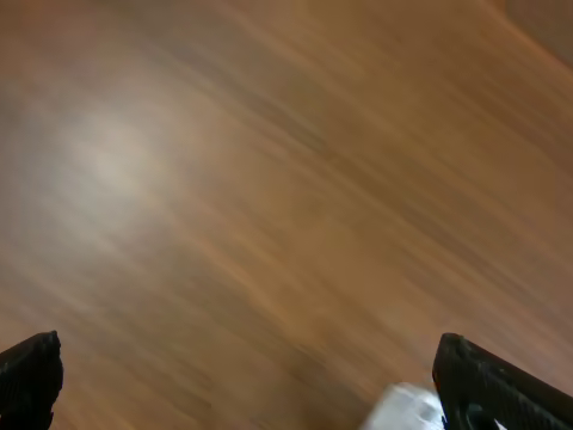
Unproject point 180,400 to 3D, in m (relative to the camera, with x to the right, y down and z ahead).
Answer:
(-0.077, 0.134, 0.273)

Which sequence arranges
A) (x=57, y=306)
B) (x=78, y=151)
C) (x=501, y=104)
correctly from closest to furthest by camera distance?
(x=57, y=306) → (x=78, y=151) → (x=501, y=104)

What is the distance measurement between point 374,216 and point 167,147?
0.593ft

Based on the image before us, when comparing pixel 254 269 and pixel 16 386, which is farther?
pixel 254 269

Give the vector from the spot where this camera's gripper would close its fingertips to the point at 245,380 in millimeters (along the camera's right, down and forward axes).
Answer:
(-21, 90, 193)

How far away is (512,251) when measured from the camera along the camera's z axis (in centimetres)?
36.4

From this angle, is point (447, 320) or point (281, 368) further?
point (447, 320)

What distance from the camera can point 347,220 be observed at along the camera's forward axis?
33.0 centimetres

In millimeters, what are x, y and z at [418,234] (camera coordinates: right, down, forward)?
(112, 17, 344)

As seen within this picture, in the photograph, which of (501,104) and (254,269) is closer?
(254,269)

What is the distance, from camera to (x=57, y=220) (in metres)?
0.27

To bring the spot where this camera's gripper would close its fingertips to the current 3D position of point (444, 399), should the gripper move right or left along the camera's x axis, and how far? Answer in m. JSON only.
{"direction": "right", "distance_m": 0.047}

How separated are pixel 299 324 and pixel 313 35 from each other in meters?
0.25

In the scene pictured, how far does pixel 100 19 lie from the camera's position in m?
0.31

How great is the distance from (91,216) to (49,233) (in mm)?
32

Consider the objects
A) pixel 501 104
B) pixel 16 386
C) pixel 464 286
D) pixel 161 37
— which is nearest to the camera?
pixel 16 386

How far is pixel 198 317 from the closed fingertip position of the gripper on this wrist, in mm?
205

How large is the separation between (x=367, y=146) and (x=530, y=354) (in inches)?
8.94

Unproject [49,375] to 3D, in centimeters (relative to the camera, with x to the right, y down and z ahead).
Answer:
(-5.6, 3.8, 8.6)

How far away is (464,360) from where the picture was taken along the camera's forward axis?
0.09 metres

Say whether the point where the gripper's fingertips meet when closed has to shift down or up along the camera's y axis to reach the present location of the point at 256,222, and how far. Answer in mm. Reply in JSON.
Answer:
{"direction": "up", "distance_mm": 28}

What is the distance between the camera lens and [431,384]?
32.3 centimetres

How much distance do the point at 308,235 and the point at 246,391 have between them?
0.13m

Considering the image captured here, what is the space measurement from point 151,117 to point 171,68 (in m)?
0.05

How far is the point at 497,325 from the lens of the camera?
34.7cm

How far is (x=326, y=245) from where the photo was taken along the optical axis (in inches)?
12.67

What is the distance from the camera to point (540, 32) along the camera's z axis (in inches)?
15.77
